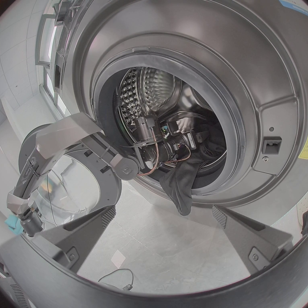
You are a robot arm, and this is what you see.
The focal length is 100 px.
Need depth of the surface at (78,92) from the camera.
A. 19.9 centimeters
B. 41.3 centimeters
A. 19.9 centimeters
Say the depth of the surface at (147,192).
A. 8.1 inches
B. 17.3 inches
B. 17.3 inches
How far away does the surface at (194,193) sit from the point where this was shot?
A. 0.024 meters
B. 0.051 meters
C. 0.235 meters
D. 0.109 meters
C. 0.235 meters
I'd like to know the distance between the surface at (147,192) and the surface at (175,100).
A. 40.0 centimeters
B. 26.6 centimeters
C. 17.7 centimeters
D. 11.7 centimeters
A. 40.0 centimeters
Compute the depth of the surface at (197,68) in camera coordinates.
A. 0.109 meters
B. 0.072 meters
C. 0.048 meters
B. 0.072 meters
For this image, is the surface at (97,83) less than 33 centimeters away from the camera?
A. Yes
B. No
A. Yes
